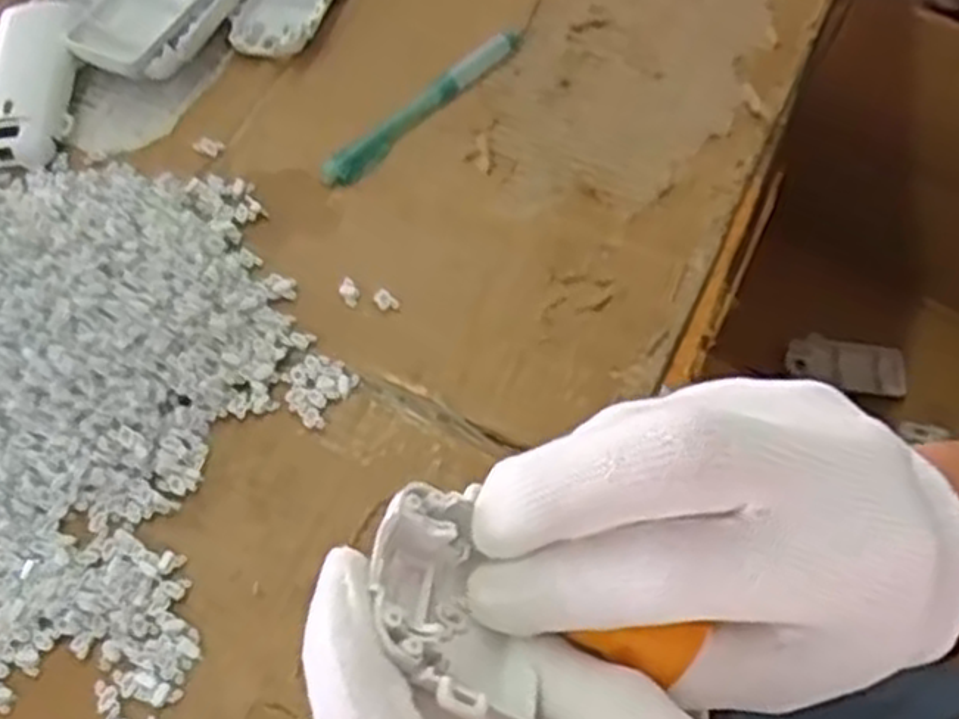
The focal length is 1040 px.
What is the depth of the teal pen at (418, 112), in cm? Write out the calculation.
Edges: (323, 184), (521, 35)
Real size parallel to the image plane ≈ 12.0 cm
Size in pixels = √((521 − 323)² + (184 − 35)²) = 248 px
Distance = focal length × real size / size in pixels = 1040 × 12.0 / 248 = 50.3 cm
